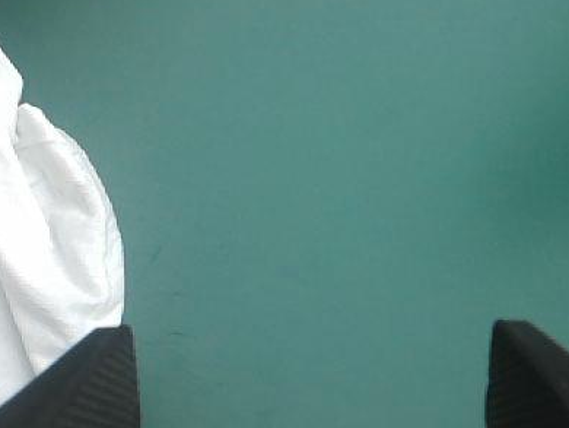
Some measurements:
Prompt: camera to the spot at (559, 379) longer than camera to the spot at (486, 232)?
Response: no

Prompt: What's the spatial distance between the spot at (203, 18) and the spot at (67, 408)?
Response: 39.1 centimeters

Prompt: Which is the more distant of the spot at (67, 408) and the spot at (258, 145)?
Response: the spot at (258, 145)

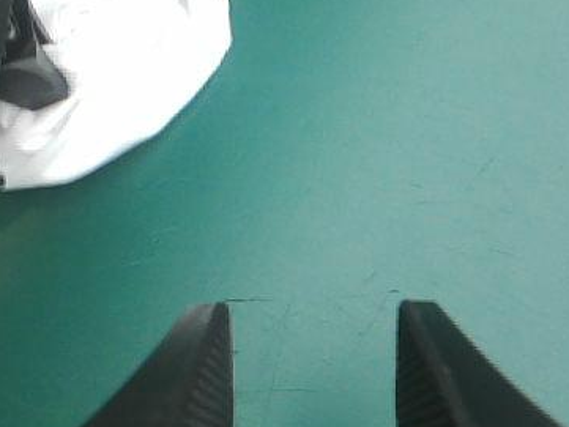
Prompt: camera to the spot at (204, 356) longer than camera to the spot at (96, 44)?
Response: no

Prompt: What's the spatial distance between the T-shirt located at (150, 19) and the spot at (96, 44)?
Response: 3.1 centimeters

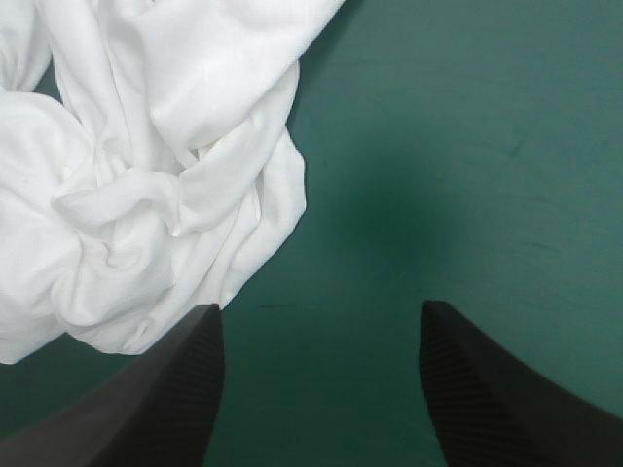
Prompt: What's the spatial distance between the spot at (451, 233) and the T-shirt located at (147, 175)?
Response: 14.5 centimeters

